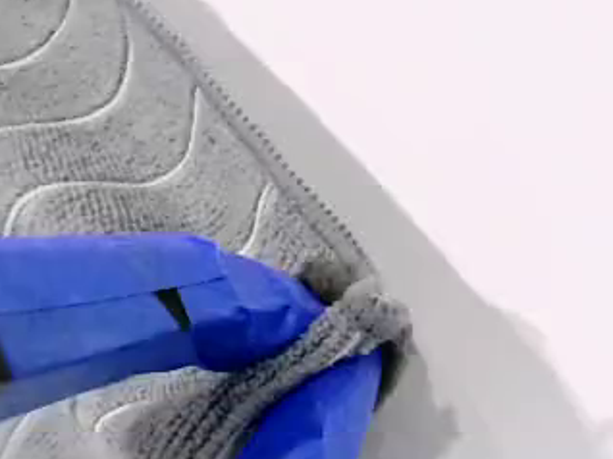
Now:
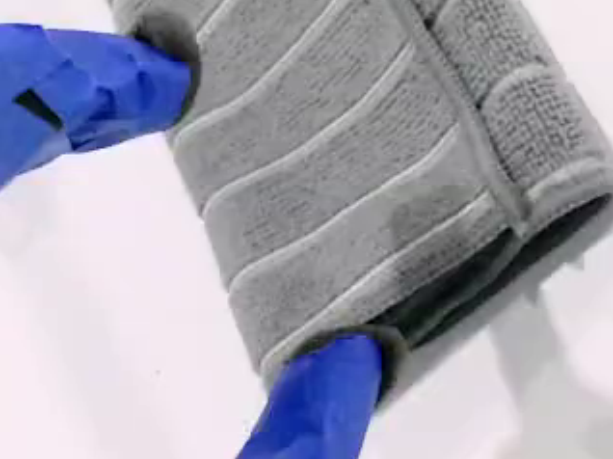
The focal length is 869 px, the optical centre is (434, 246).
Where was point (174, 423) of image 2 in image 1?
out of view
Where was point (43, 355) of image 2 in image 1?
out of view
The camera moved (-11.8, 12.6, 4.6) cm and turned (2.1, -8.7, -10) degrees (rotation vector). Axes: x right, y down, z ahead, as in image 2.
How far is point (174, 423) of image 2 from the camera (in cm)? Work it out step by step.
In image 1: out of view, so can't triangulate
Depth ≈ 28.0 cm
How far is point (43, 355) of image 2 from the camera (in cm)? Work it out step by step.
In image 1: out of view, so can't triangulate
Depth ≈ 31.7 cm
